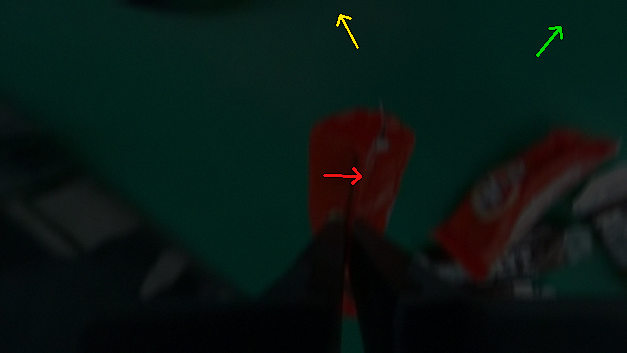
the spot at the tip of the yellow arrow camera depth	165 millimeters.
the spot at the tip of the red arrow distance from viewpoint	105 millimeters.
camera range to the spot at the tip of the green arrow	140 millimeters.
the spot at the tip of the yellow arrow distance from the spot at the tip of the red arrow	103 millimeters.
